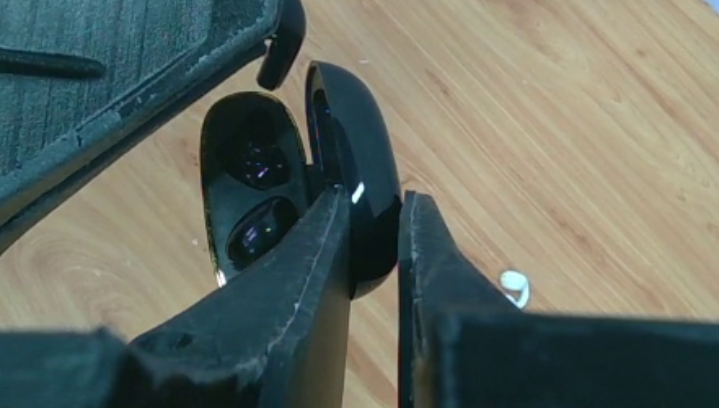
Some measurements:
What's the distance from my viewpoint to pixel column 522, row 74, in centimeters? 53.0
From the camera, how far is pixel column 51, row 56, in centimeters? 12.2
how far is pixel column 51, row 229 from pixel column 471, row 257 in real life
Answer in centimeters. 26.6
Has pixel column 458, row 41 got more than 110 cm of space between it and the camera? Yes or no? No.
